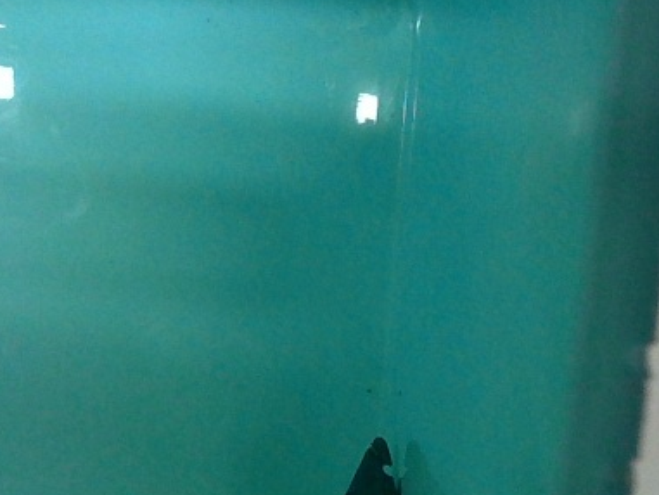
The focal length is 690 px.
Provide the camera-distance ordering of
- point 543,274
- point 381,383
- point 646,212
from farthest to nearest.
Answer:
point 381,383, point 646,212, point 543,274

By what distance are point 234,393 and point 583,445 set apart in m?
0.07

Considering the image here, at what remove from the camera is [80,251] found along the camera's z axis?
139mm

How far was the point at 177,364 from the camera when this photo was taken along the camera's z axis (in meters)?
0.14

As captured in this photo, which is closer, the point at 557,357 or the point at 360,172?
the point at 557,357

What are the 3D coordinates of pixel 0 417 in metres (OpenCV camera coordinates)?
(-0.070, 0.036, 0.144)

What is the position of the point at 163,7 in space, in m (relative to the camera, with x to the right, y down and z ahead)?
(-0.031, -0.045, 0.135)

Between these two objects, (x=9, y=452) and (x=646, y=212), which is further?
(x=9, y=452)

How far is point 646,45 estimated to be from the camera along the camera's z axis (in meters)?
0.10

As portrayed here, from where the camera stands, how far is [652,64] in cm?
10.5

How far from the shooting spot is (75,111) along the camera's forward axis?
0.14 metres

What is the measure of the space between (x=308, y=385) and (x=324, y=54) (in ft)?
0.21

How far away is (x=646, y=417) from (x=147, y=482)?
0.10 meters

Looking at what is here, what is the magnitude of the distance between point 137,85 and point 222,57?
0.057 ft

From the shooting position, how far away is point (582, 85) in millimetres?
82

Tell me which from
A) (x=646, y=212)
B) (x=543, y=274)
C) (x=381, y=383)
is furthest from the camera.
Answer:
(x=381, y=383)

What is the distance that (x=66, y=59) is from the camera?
0.452ft

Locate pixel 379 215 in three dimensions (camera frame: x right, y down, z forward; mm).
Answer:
(10, -6, 134)

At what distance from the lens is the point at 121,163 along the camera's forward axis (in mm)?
138

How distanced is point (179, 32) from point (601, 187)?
0.285ft

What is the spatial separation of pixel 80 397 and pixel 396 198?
77 millimetres

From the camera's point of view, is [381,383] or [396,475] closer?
[396,475]

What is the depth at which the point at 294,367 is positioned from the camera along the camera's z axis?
13.7 centimetres
